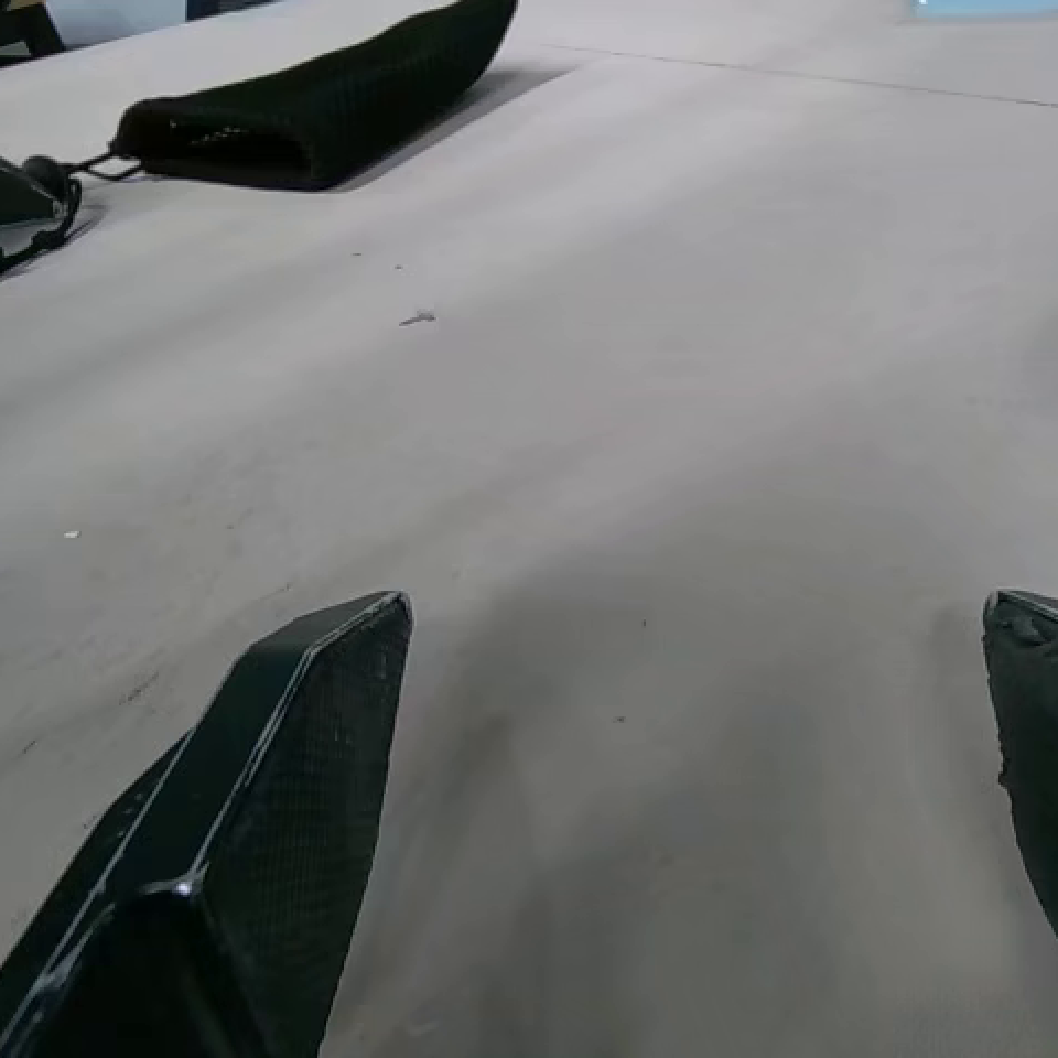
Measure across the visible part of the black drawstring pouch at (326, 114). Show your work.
Actual size ≈ 13.4 cm
Endpoints: (148, 171), (489, 64)
Size in pixels = √((489 − 148)² + (171 − 64)²) = 357 px
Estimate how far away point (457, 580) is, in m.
0.131
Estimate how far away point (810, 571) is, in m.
0.124
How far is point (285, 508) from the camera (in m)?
0.150
